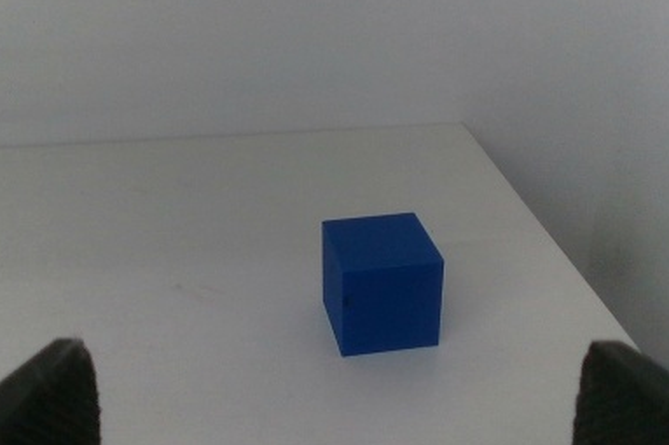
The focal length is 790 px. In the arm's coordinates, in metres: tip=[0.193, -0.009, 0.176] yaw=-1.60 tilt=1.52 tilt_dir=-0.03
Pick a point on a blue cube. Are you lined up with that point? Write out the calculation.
Blue cube: at (381, 281)
Spot straight below the gripper: below the picture
Gap right in the picture ≈ 0.032 m
Gap up in the picture ≈ 0.233 m
Picture right, in the arm's axes = (cos(yaw), sin(yaw)) = (cos(-1.60), sin(-1.60)) = (-0.029, -1.000)
Picture up, in the arm's axes = (-sin(yaw), cos(yaw)) = (1.000, -0.029)
Move = gap right × picture right + gap up × picture up = 0.032 × (-0.029, -1.000) + 0.233 × (1.000, -0.029) = (0.232, -0.039) m
Goal = tip + move = (0.193, -0.009) + (0.232, -0.039) = (0.425, -0.048) m
Length of the move = √(0.232² + (-0.039)²) = 0.235 m
Lined up (within 0.02 m)? 0.235 ≥ 0.02, so no
